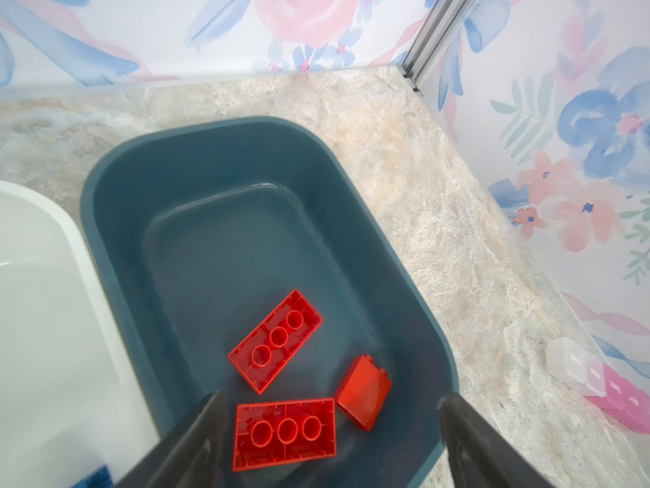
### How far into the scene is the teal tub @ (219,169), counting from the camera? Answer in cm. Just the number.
22.1

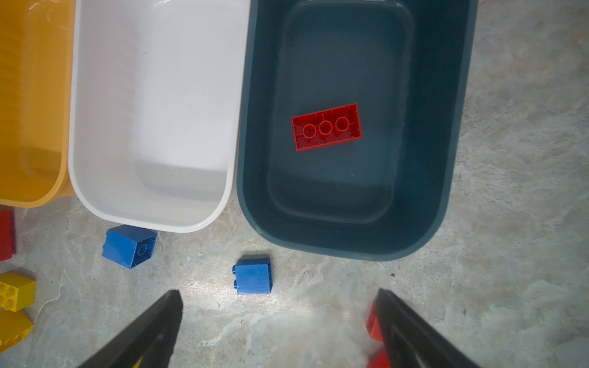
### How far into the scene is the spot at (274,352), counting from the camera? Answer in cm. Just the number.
24.7

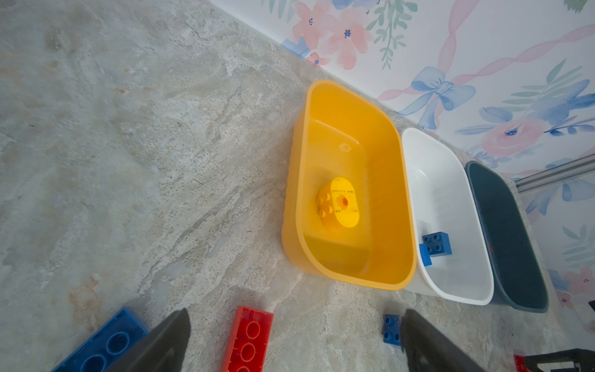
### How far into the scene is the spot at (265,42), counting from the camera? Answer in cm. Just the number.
37.8

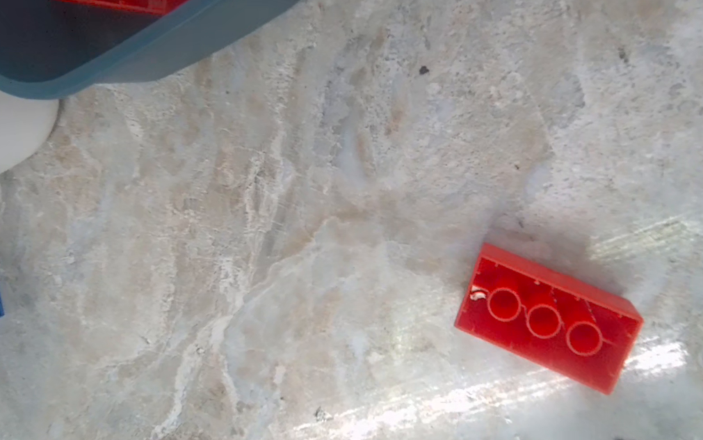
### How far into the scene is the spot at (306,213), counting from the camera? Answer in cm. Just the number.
22.9

